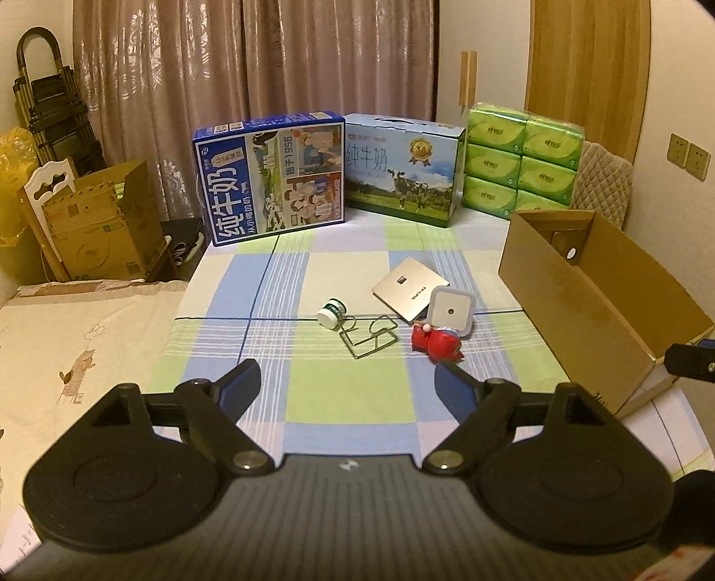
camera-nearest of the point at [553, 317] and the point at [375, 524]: the point at [375, 524]
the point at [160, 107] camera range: 1.290 metres
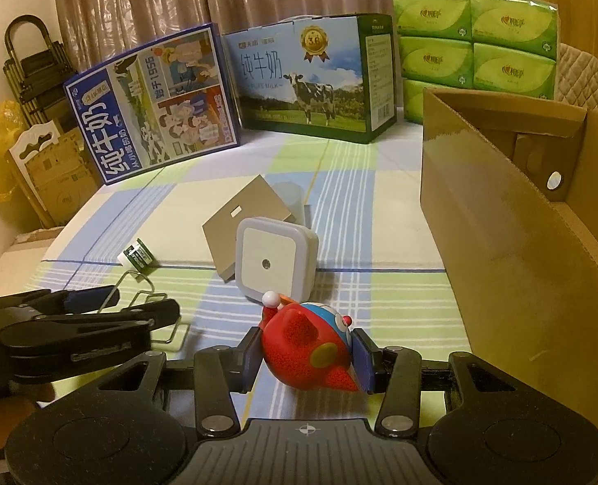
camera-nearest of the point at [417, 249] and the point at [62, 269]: the point at [417, 249]
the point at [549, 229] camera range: 0.085 metres
